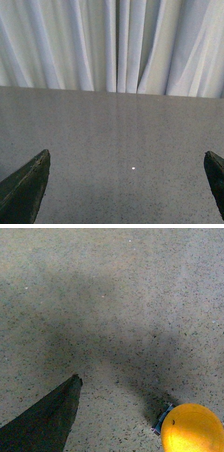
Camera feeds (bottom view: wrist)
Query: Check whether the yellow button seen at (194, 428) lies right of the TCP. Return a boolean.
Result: True
